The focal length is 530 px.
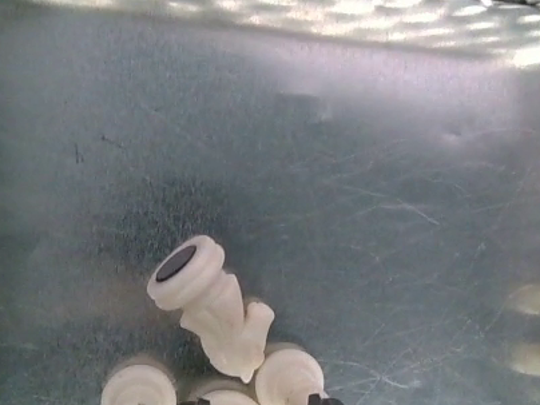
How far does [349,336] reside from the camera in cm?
12.4

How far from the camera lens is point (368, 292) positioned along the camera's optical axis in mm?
126

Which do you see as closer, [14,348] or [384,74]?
[14,348]

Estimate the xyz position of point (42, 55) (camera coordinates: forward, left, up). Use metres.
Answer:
(0.115, 0.050, 0.032)

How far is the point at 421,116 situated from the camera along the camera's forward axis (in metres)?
0.132

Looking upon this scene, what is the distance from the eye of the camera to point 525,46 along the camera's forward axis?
138 millimetres

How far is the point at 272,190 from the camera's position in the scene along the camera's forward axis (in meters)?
0.123

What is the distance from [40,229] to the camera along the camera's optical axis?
0.112m

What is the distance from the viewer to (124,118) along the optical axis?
118 mm

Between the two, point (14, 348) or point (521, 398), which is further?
point (521, 398)

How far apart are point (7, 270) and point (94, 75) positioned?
47 millimetres

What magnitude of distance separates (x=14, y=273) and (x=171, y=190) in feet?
0.126

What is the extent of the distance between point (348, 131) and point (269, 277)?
40 mm

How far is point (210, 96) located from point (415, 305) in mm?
70

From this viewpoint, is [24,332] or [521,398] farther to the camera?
[521,398]

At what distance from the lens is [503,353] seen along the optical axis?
0.132m

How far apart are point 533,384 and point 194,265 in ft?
0.312

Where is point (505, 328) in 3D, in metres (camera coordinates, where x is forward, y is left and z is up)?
(0.133, -0.060, -0.032)

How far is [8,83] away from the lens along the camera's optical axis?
0.372 ft

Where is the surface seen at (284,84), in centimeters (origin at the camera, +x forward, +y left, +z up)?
(12.6, -0.3, 2.8)
